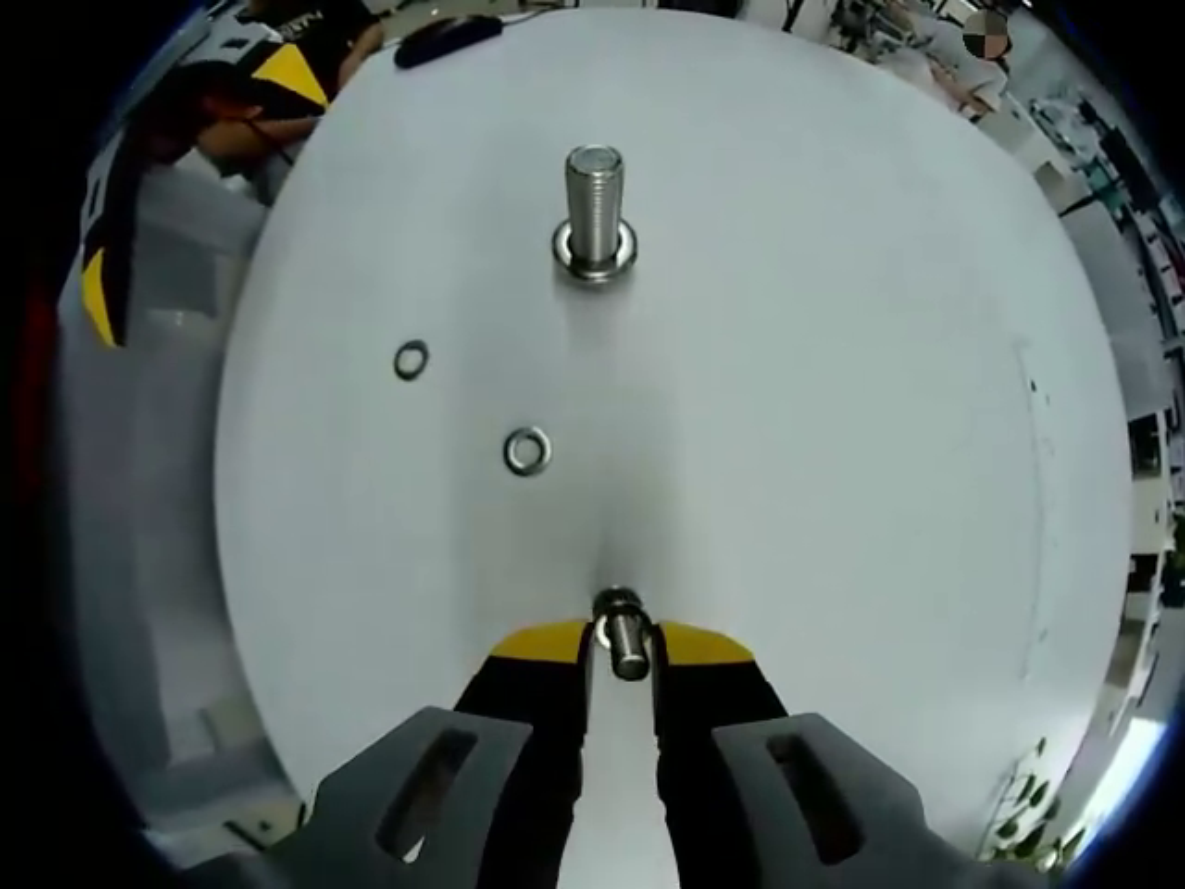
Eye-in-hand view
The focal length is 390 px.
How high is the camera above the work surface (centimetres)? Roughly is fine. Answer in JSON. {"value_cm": 15}
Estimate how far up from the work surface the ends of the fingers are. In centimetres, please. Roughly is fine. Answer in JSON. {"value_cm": 2}
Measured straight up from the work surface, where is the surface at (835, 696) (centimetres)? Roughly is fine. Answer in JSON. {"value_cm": 0}
